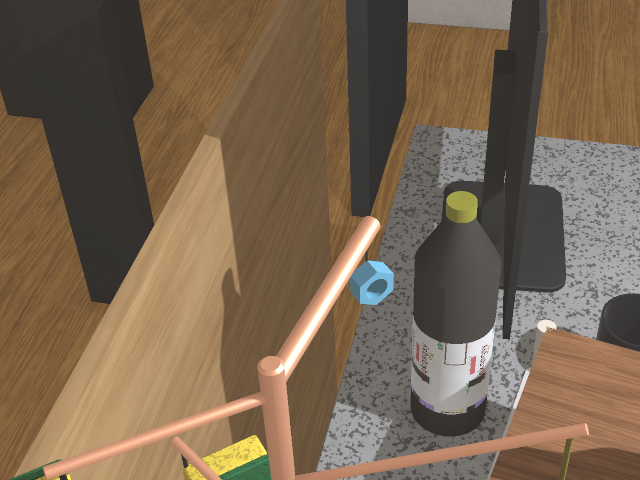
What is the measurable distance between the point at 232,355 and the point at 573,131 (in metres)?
1.965

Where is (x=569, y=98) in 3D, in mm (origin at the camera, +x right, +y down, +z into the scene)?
(787, -446, 3101)

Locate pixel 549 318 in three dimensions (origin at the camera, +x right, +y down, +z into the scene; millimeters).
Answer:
(293, 100, 1257)

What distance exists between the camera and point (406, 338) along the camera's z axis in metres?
1.241

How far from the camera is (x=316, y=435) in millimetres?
1931

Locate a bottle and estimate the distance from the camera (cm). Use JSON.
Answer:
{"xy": [454, 321], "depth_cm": 100.0}

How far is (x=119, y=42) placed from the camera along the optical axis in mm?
2947

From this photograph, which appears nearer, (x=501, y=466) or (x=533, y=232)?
(x=501, y=466)

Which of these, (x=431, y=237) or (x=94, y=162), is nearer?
(x=431, y=237)

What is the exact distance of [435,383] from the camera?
1.071 m

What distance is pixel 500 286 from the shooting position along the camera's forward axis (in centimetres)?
129.5

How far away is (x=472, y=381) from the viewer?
1.067 meters

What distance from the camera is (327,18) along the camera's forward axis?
3554 mm

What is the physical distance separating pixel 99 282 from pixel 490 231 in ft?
4.428

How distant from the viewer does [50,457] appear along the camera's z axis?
31.17 inches

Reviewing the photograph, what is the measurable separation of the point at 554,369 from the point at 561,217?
1.480 ft

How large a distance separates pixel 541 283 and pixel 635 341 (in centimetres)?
16.2

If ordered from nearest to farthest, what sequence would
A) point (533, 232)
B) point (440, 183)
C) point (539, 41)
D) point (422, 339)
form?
1. point (539, 41)
2. point (422, 339)
3. point (533, 232)
4. point (440, 183)
